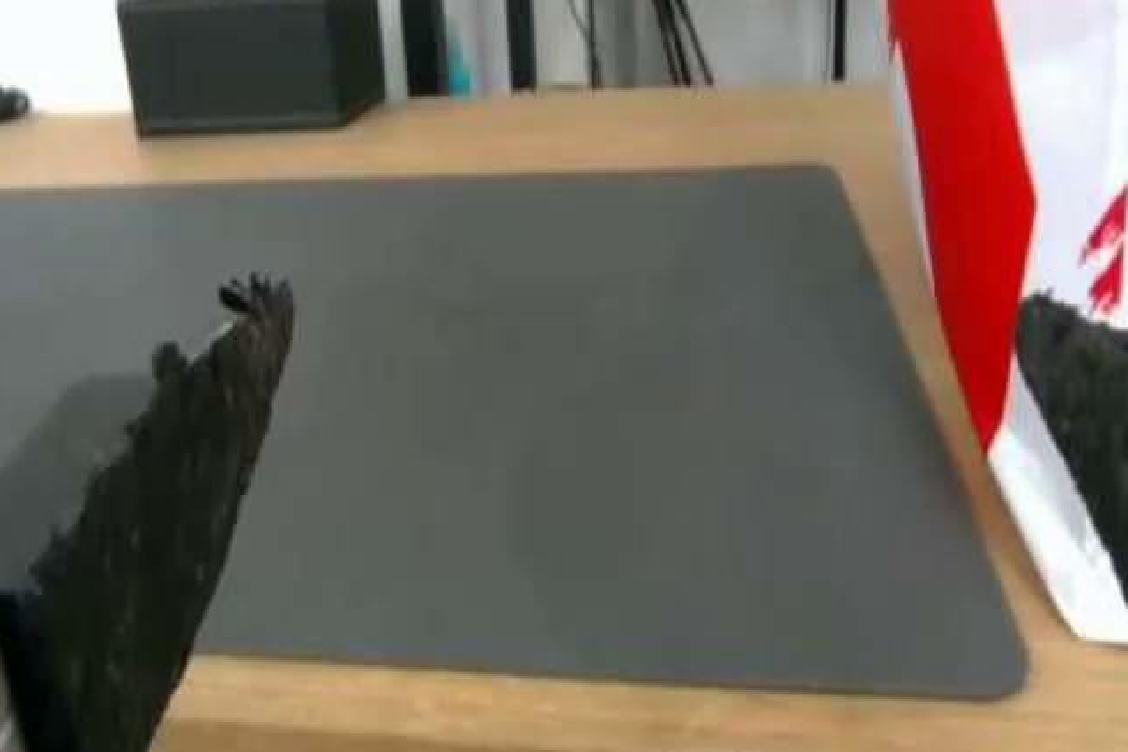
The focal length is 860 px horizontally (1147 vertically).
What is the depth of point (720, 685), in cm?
23.2
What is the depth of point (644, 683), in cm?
23.5
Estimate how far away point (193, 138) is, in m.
0.78
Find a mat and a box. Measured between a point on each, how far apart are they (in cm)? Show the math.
Mat: pixel (488, 384), depth: about 37.3 cm
Box: pixel (251, 48), depth: about 75.7 cm
Gap across the image: about 31.8 cm
Depth gap = 75.7 - 37.3 = 38.4 cm
Distance = sqrt(gap across the image^2 + depth gap^2) = sqrt(31.8^2 + 38.4^2) = 49.9 cm
